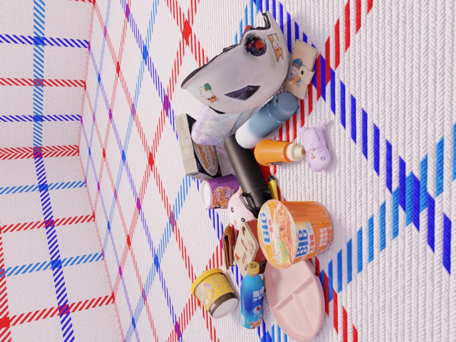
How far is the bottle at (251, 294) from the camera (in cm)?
115.5
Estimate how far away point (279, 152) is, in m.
0.994
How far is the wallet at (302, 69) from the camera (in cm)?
96.6
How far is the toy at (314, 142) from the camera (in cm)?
92.7
